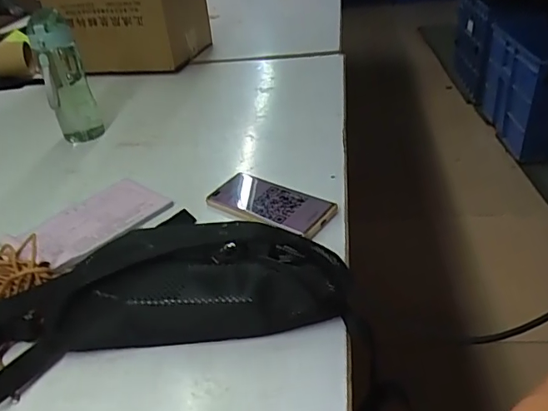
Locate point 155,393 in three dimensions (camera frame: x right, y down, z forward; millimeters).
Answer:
(-103, 163, 415)

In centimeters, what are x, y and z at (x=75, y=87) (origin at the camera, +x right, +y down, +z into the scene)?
(-33.6, -20.0, 81.1)

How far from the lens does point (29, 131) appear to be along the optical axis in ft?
2.928

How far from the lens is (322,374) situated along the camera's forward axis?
0.414 m

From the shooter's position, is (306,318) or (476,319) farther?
(476,319)

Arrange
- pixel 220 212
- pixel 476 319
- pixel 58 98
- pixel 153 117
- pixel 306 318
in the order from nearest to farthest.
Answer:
pixel 306 318 → pixel 220 212 → pixel 58 98 → pixel 153 117 → pixel 476 319

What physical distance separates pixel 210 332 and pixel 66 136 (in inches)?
22.41

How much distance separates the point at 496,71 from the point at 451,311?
3.783 feet

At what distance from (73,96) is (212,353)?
574 mm

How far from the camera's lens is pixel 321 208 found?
0.594m

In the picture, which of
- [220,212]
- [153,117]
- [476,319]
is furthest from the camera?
[476,319]

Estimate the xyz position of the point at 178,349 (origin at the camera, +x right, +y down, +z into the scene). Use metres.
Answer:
(-0.090, 0.136, 0.450)

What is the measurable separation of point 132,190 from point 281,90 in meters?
0.481

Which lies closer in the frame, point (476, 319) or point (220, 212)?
point (220, 212)

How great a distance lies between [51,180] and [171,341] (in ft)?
1.412

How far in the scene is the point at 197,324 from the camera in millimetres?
441

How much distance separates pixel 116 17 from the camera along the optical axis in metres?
1.061

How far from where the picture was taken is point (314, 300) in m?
0.430

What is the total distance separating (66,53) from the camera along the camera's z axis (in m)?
0.761

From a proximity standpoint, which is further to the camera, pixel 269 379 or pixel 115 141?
pixel 115 141

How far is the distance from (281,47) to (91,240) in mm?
1537

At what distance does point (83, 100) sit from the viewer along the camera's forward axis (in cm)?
84.3

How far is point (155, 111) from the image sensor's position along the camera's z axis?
100.6 centimetres
